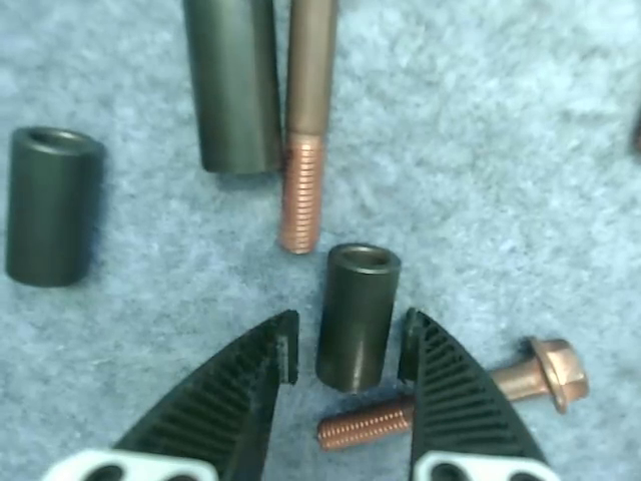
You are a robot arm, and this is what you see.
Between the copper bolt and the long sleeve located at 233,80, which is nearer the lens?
the long sleeve
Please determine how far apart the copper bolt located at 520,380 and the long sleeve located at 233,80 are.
10.0cm
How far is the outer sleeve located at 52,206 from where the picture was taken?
9.9cm
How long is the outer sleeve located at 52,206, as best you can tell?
3.6cm
